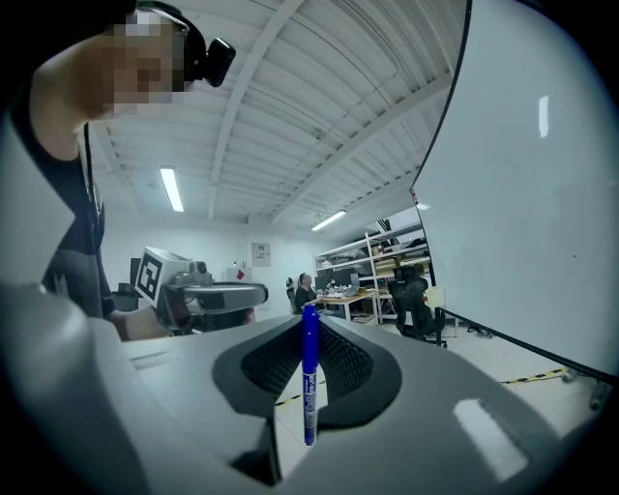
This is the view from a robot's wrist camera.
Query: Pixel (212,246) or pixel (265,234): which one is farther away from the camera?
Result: pixel (265,234)
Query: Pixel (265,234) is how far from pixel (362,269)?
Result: roughly 343 cm
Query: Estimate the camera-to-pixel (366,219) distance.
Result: roughly 362 cm
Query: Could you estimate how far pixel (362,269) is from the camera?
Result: roughly 496 cm
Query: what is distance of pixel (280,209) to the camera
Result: roughly 315 cm
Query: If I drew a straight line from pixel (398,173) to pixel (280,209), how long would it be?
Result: roughly 252 cm
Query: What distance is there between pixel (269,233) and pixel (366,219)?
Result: roughly 246 cm
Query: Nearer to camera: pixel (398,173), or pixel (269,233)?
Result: pixel (398,173)
